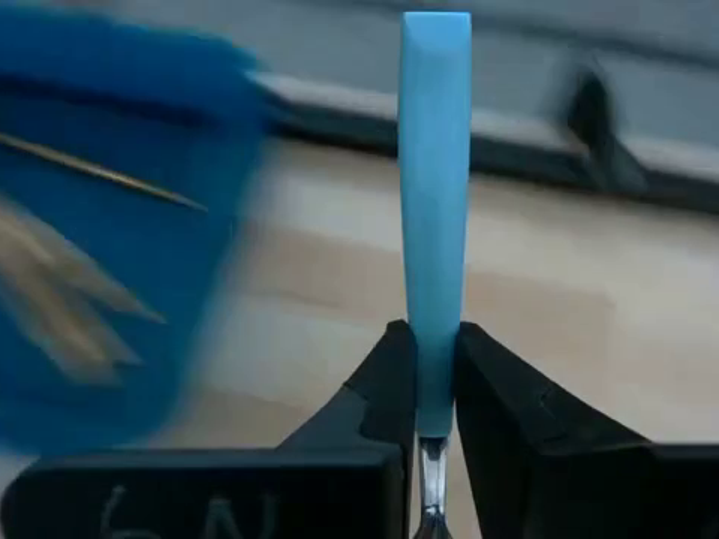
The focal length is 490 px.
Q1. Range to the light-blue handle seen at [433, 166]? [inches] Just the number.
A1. 3.5

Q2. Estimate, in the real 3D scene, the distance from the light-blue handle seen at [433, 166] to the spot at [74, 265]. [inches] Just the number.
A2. 9.2

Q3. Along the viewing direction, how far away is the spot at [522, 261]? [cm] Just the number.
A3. 24.4

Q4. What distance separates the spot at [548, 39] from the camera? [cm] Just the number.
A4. 29.7

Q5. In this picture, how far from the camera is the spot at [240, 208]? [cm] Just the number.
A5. 27.1

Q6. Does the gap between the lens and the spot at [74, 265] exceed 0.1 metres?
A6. Yep.

